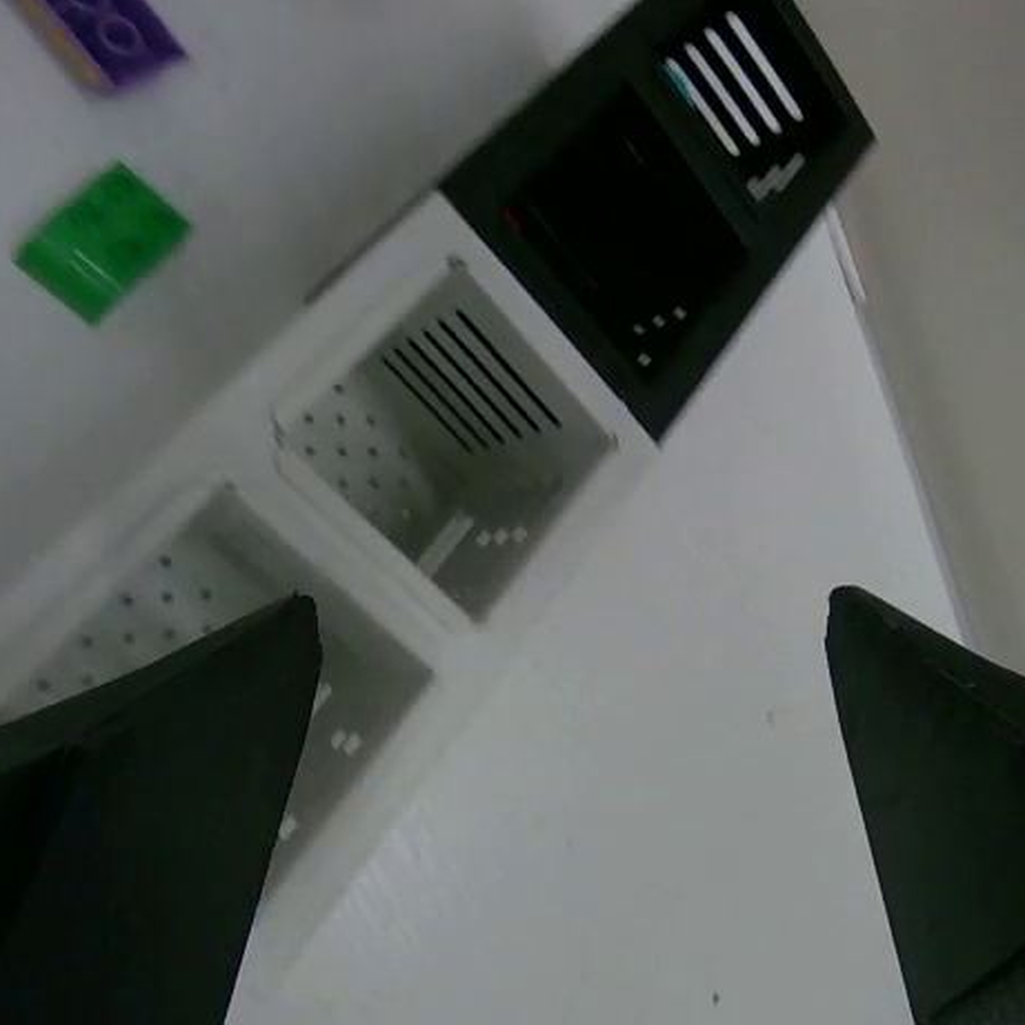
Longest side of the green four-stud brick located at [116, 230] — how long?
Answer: 0.05 m
